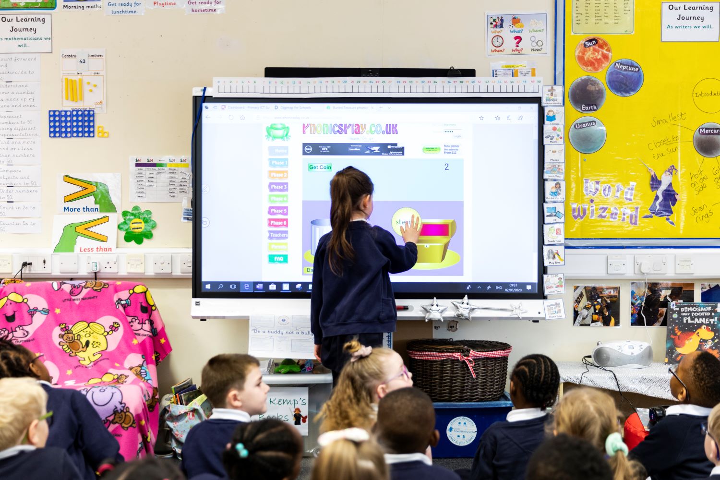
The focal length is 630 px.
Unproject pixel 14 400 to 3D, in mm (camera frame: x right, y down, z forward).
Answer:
(-798, 369, 1457)

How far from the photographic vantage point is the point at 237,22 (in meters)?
3.04

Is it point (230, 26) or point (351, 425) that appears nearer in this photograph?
point (351, 425)

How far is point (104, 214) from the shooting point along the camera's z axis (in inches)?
120

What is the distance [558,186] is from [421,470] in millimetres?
1749

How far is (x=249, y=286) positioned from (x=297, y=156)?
2.04ft

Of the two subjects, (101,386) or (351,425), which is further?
(101,386)

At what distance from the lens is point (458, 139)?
9.25 feet

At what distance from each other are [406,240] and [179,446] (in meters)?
1.34

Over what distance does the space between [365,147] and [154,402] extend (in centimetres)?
143

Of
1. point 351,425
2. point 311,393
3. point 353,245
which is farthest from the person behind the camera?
point 311,393

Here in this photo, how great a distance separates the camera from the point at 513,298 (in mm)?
2818

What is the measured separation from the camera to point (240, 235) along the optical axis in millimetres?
2820

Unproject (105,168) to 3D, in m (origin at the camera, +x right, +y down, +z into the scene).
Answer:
(-1.23, -0.35, 3.06)

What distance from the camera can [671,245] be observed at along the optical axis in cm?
304

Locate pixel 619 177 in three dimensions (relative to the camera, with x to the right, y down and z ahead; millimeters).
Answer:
(1243, -300, 3020)

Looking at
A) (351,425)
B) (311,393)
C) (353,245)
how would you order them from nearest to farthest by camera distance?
(351,425) → (353,245) → (311,393)

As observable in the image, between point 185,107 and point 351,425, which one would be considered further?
point 185,107

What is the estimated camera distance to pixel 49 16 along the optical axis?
306cm

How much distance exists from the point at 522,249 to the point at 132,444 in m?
1.80

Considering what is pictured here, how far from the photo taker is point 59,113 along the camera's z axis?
306 centimetres

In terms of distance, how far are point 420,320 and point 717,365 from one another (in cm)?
137

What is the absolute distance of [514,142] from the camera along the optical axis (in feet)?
9.23
